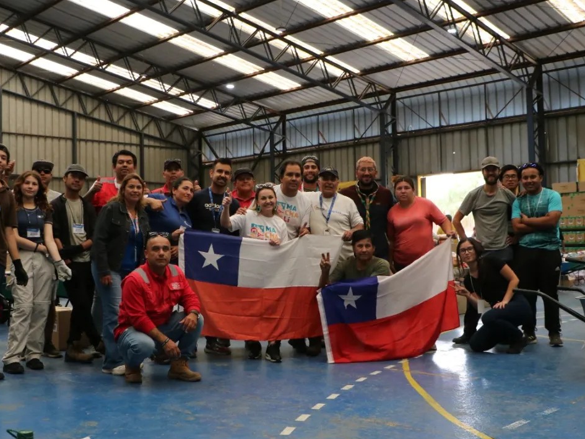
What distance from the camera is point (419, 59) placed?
20.3m

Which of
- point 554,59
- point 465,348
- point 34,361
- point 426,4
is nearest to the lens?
point 34,361

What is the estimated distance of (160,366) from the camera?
20.2 ft

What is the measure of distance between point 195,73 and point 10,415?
20.6 metres

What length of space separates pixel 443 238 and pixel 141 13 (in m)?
13.9

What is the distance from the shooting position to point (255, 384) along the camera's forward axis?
210 inches

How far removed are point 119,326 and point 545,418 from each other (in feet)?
10.4

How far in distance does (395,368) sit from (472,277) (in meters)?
1.72

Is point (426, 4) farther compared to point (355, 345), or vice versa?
point (426, 4)

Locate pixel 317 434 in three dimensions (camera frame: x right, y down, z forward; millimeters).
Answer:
(140, 1226, 3877)

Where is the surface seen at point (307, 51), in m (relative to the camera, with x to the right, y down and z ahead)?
(0.43, -4.99, 20.29)

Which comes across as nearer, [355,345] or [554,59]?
[355,345]

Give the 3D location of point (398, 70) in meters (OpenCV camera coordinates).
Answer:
(3.31, -4.63, 21.50)

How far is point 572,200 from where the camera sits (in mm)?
19030

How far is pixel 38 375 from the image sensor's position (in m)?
5.65

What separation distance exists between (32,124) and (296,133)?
10.3 metres

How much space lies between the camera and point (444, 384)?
5304mm

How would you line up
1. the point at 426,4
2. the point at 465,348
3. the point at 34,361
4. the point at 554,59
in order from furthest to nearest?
the point at 554,59
the point at 426,4
the point at 465,348
the point at 34,361

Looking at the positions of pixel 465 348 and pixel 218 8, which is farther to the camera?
pixel 218 8

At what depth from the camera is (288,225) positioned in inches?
272

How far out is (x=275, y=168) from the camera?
27.1 meters

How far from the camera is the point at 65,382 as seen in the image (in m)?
5.36

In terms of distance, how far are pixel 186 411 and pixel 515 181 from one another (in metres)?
4.96
